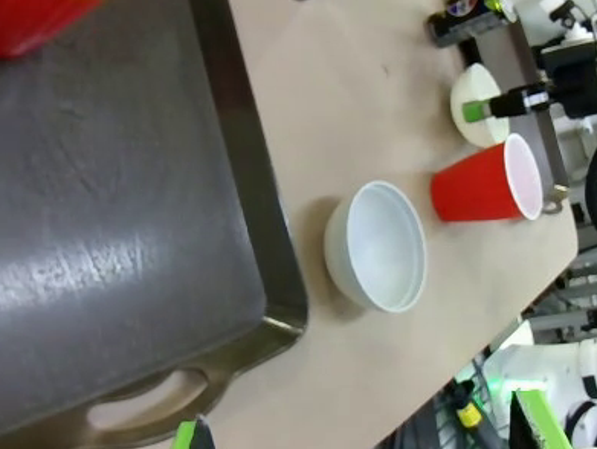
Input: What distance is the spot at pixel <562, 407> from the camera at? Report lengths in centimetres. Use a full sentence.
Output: From the viewpoint of this photo, the spot at pixel <562, 407> is 88.3 cm away.
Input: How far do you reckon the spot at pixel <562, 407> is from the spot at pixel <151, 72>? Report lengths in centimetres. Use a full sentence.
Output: The Euclidean distance from the spot at pixel <562, 407> to the spot at pixel <151, 72> measures 88.6 cm.
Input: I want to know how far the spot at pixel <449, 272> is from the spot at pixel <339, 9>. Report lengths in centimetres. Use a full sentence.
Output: Going straight from the spot at pixel <449, 272> to the spot at pixel <339, 9> covers 32.0 cm.
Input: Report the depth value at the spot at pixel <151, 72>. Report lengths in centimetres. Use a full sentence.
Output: The scene depth at the spot at pixel <151, 72> is 37.1 cm.
